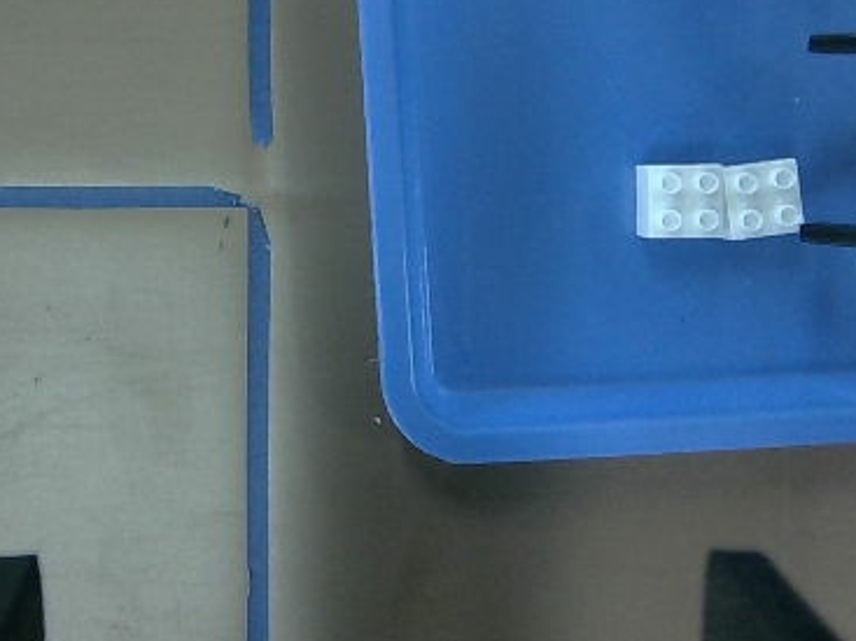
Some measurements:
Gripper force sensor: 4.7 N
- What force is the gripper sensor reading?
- 4.7 N
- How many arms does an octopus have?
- Eight
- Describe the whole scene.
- A shallow blue plastic tray sits on a dull beige surface, with two white studded toy bricks side by side inside it. Strips of blue tape mark lines on the surface to the left of the tray. Dark objects poke in at the right edge and the bottom corners of the view.
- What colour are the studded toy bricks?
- White
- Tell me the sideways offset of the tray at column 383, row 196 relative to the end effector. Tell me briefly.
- 23 millimetres right, roughly.
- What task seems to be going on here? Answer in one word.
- Sorting
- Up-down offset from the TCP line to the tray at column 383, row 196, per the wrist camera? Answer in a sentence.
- Move 15 millimetres up.
